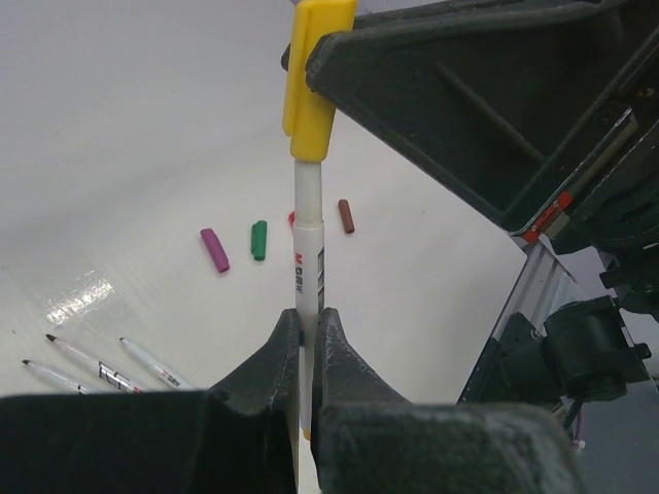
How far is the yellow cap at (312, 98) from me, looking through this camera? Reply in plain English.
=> The yellow cap at (312, 98) sits 4.1 in from the camera.
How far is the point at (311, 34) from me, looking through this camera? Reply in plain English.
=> The point at (311, 34) sits 3.8 in from the camera.
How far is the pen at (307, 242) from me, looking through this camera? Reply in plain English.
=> The pen at (307, 242) sits 4.9 in from the camera.
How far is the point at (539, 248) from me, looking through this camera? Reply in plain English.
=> The point at (539, 248) sits 26.6 in from the camera.
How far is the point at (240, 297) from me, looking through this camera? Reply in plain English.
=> The point at (240, 297) sits 13.9 in from the camera.
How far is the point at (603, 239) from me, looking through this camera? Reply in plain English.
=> The point at (603, 239) sits 7.7 in from the camera.
